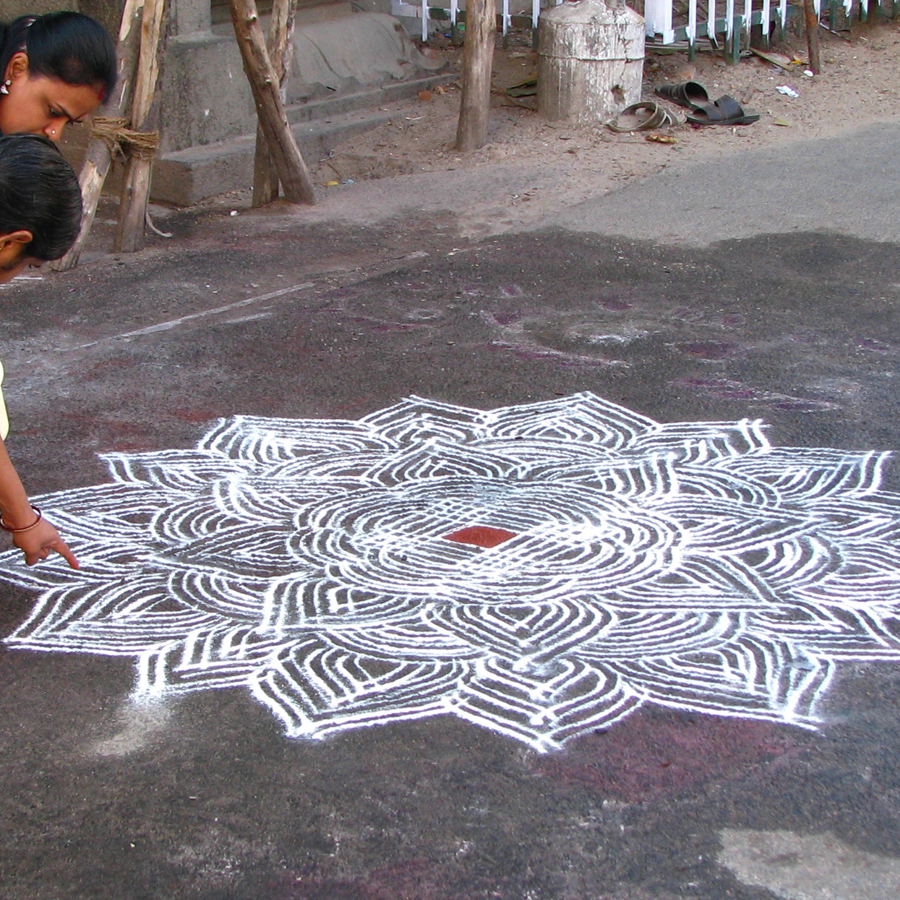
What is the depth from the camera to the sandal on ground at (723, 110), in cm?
641.8
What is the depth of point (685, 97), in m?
6.562
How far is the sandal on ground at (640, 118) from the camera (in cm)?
636.3
